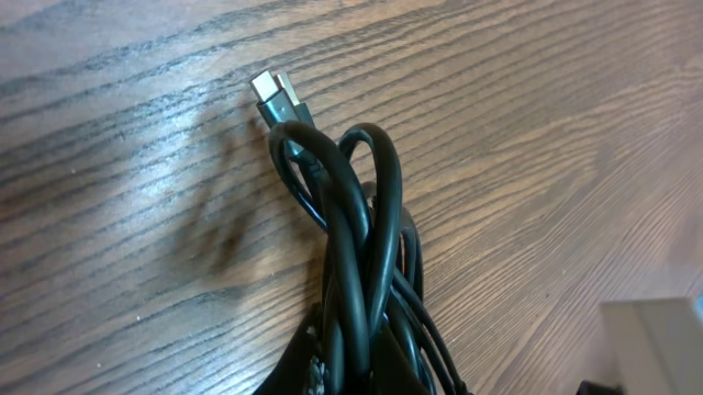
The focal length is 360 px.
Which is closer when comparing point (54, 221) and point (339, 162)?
point (339, 162)

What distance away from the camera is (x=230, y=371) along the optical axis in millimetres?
157

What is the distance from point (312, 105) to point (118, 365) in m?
0.132

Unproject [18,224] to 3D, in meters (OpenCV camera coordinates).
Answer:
(-0.107, 0.008, 0.113)

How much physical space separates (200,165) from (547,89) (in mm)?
274

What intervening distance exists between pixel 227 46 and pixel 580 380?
1.487 feet

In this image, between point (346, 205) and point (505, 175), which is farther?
point (505, 175)

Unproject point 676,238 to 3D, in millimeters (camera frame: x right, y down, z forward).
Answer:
(486, 61, 531)

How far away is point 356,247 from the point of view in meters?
0.083

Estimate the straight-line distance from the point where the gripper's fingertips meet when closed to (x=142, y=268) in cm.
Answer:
8.8

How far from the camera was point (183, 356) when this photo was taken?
14.5 cm

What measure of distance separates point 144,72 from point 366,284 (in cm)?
11.3

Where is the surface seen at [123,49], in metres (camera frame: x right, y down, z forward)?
(-0.081, -0.052, 0.125)

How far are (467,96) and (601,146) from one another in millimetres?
216

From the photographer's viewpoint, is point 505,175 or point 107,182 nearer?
point 107,182

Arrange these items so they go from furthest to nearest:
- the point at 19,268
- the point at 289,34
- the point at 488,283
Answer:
the point at 488,283
the point at 289,34
the point at 19,268

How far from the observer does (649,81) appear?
41.6cm

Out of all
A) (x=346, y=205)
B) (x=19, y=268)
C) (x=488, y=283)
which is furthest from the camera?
(x=488, y=283)

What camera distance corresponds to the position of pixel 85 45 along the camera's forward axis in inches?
4.67

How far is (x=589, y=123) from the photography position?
33.7 cm

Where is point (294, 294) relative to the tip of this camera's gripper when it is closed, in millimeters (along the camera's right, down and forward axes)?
(-27, 13, 77)

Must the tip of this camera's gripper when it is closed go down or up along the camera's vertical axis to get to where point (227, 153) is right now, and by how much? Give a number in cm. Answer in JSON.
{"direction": "up", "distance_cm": 5.3}

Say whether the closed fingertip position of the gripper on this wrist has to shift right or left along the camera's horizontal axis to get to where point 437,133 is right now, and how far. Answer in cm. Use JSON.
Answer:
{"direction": "right", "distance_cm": 5.3}

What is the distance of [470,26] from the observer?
22.9 cm

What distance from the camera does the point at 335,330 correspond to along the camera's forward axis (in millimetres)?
77

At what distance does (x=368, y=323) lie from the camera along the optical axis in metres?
0.079

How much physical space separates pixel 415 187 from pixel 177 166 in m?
0.129
